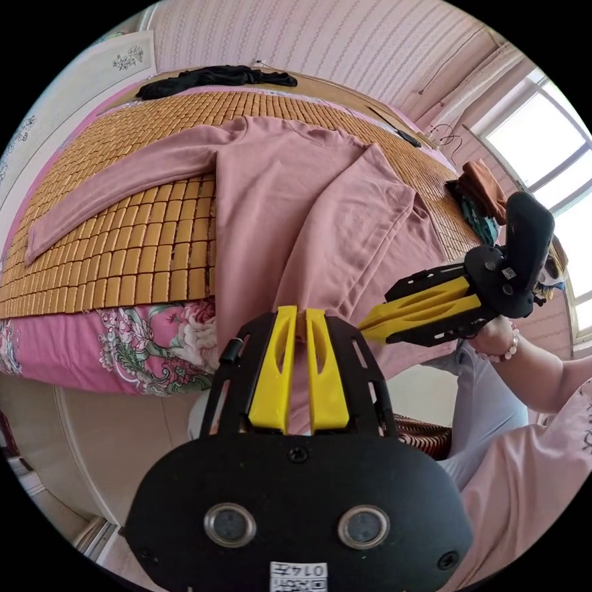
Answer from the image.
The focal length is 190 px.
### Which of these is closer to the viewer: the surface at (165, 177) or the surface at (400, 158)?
The nearer one is the surface at (165, 177).

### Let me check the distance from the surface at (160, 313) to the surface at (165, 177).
236 mm

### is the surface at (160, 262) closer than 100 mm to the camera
nope

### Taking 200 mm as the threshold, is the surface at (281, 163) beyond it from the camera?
yep

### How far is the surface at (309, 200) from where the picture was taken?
Depth: 308 mm.

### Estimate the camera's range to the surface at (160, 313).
Around 205 mm.

